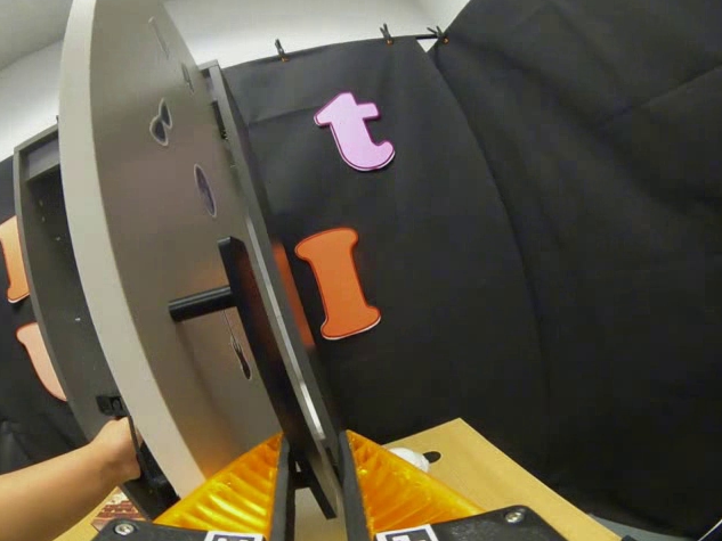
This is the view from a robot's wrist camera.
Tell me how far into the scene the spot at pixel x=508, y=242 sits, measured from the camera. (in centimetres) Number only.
85.4
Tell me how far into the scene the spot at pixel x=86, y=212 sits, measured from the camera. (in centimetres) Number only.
8.7
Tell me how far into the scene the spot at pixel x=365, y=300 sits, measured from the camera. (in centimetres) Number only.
79.2
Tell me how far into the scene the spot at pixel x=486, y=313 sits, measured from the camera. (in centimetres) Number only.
83.1
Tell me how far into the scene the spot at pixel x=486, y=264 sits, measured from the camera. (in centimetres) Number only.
84.1
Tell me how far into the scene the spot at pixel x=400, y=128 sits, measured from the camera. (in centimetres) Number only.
85.6
